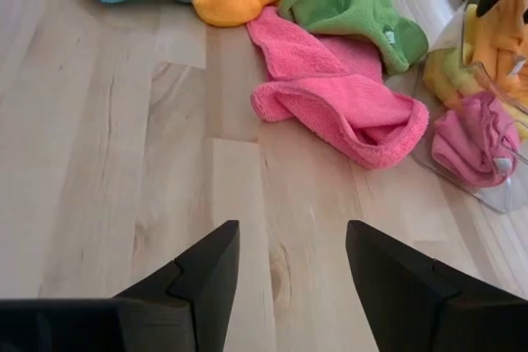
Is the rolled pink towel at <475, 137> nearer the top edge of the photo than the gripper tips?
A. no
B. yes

B.

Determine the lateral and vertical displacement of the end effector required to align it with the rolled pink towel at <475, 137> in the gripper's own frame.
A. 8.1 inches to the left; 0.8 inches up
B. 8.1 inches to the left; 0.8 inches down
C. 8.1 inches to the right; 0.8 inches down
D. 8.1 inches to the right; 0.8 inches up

C.

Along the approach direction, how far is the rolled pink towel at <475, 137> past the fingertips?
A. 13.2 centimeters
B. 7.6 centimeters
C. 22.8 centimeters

C.

